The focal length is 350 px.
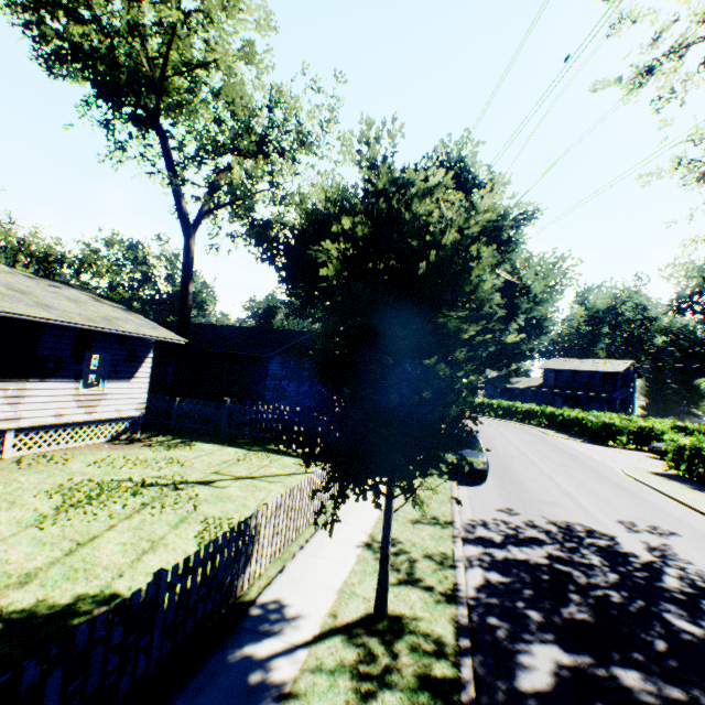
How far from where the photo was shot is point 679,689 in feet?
15.7

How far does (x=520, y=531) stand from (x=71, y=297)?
18.4 metres

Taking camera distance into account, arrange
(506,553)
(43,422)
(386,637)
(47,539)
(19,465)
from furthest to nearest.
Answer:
(43,422) → (19,465) → (506,553) → (47,539) → (386,637)

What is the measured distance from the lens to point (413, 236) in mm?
5082

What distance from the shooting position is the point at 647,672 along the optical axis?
502cm

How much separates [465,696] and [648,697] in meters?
2.57

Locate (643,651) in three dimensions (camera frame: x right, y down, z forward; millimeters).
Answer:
(4491, 4610, 5434)

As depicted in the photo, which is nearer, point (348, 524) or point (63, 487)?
point (348, 524)

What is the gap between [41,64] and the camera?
2020 centimetres

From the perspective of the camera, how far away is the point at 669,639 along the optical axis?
5777mm

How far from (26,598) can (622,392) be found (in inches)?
2565

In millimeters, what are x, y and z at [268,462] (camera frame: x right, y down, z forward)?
(-3332, 4334, 13938)

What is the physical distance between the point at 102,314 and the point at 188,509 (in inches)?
385

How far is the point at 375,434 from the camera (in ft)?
16.1

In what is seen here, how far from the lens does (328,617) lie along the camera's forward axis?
5.32 metres

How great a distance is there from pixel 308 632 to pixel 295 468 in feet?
28.1

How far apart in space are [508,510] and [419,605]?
21.8ft

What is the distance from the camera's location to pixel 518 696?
4418mm

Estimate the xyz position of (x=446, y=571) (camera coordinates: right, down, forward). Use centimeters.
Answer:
(187, 433, 699)

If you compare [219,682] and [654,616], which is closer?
[219,682]

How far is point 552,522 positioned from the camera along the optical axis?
34.5ft

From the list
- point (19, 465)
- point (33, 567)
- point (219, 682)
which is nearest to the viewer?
point (219, 682)
